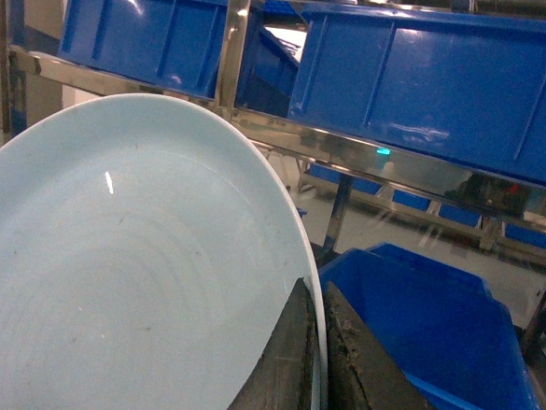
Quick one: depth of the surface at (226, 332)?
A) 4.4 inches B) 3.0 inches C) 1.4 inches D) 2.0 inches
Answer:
A
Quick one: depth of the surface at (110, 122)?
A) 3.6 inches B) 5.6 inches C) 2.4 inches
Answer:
B
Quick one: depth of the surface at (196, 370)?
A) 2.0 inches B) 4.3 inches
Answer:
B
